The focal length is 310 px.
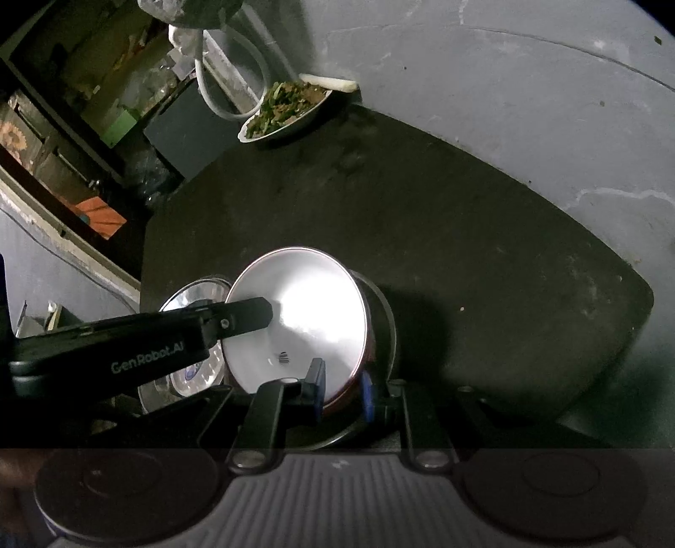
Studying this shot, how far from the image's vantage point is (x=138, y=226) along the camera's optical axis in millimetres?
1480

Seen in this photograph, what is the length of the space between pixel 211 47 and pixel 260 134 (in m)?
0.45

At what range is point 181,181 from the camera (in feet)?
5.22

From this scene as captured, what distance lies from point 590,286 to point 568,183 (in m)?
0.08

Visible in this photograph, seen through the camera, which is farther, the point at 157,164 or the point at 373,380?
the point at 157,164

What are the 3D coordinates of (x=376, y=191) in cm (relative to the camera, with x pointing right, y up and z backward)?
(3.8, 10.7, -32.0)

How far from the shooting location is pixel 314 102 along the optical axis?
0.45 metres

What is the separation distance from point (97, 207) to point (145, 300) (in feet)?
4.71

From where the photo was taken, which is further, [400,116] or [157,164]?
[157,164]

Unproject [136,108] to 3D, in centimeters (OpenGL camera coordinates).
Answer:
(-130.7, 117.1, -141.5)

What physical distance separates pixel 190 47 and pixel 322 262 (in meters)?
0.67

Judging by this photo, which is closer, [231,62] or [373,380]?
[373,380]

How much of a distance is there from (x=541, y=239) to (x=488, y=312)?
0.08m

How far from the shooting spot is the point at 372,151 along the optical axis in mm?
365

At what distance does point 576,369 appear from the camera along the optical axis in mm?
155

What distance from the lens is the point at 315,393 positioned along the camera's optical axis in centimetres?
9.8

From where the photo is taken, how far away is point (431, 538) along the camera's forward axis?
3.4 cm

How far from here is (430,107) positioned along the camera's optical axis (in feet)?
0.98

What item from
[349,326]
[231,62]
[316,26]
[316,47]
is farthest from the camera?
[231,62]

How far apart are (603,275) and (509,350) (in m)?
0.10

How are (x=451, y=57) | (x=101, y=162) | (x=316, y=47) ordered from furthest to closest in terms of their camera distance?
(x=101, y=162) > (x=316, y=47) > (x=451, y=57)

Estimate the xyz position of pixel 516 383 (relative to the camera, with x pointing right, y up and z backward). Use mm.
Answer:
(112, -59, -171)

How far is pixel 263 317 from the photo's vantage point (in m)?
0.17
